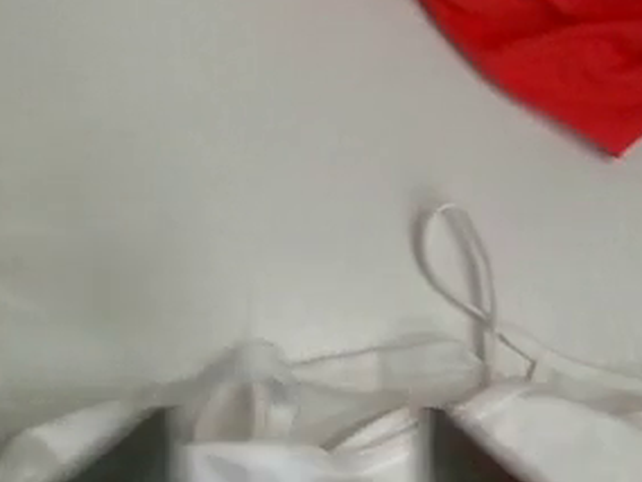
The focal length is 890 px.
Query: How far away from the viewer does point (x=127, y=281) sit?
Result: approximately 13.6 inches
Query: Find the distance between point (x=87, y=297) and the camera.
Result: approximately 13.3 inches
Query: Give the 3D distance separating point (x=591, y=410) and point (x=87, y=297).
Result: approximately 7.9 inches
Query: Taking depth into account, what's the distance between point (x=25, y=367) and point (x=439, y=87)?
Result: approximately 8.4 inches
Query: Which lies at the greater depth: point (x=439, y=87) or point (x=591, y=410)?
Result: point (x=439, y=87)
